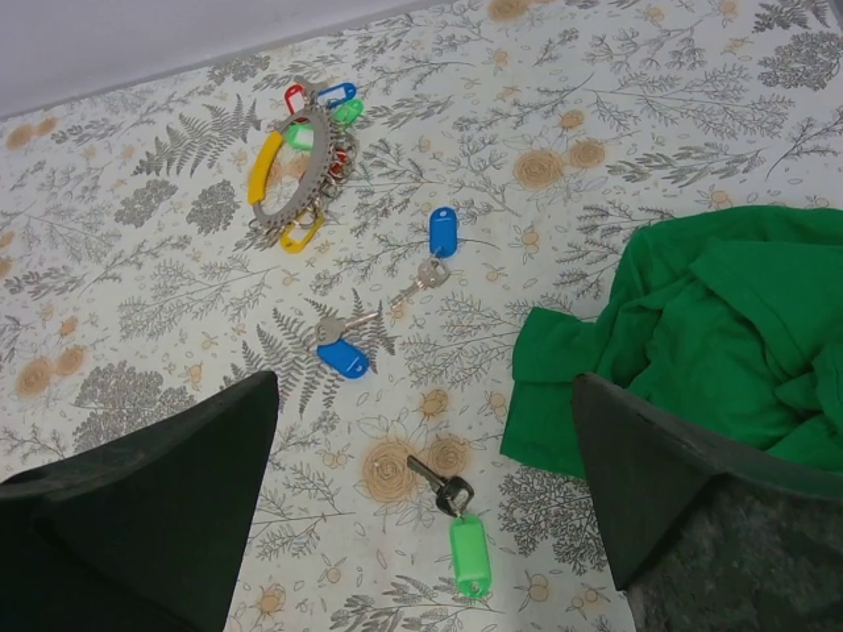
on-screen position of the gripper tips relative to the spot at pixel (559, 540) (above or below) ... above
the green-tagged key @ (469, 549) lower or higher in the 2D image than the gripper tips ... lower
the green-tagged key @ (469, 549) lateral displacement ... right 2.8 centimeters
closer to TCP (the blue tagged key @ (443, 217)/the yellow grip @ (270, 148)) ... the blue tagged key
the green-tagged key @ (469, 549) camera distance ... 32.5 centimeters
